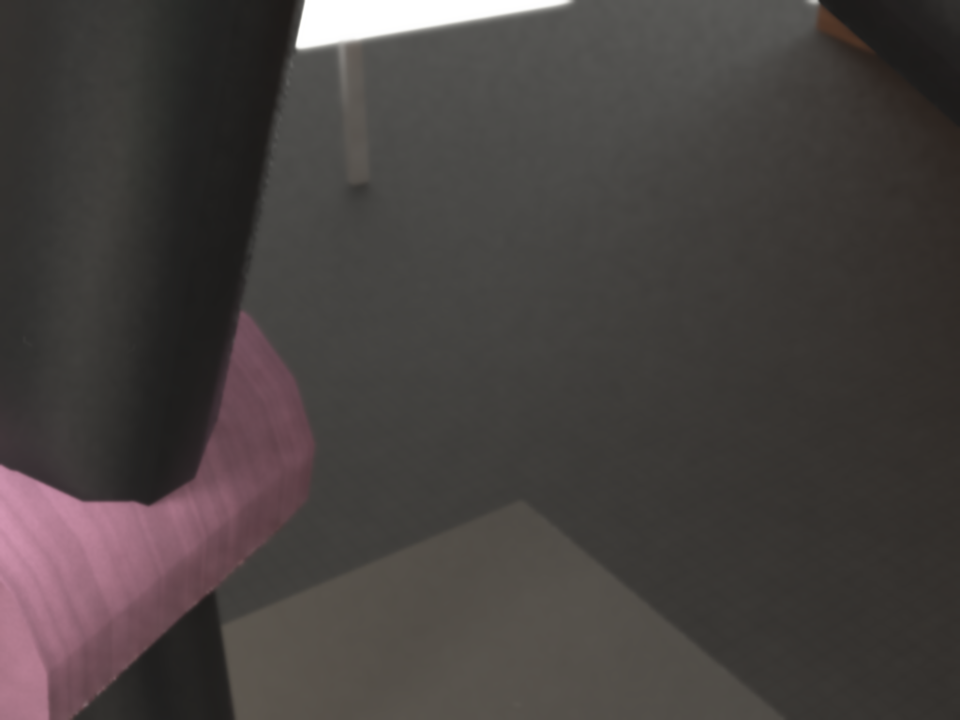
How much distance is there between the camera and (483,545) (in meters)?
0.594

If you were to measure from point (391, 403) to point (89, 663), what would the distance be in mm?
2134

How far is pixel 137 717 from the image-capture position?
1.007ft

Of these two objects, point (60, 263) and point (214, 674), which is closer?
point (60, 263)

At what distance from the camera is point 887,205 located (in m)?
3.295

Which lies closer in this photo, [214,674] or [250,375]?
[250,375]

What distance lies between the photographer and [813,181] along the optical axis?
3463 mm

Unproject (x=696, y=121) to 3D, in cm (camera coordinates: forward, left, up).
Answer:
(395.8, -72.7, 80.3)

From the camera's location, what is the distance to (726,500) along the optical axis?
2100mm

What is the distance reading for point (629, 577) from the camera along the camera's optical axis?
1.920 metres

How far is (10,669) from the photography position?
25.7 cm

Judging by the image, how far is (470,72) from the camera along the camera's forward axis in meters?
4.492

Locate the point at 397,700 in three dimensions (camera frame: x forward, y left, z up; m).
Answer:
(0.503, 0.035, -0.146)

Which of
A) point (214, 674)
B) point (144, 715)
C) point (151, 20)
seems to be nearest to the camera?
point (151, 20)

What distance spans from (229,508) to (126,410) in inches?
2.22

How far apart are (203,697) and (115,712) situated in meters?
0.029

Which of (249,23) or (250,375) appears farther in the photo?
(250,375)

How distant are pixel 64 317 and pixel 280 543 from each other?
1823mm

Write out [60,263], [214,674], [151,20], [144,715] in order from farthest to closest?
[214,674], [144,715], [60,263], [151,20]

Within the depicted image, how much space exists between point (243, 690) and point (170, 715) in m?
0.200

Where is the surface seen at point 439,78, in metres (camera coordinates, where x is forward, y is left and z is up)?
(4.430, 0.154, 1.062)

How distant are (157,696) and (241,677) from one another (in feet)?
0.701

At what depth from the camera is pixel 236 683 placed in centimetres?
51.2
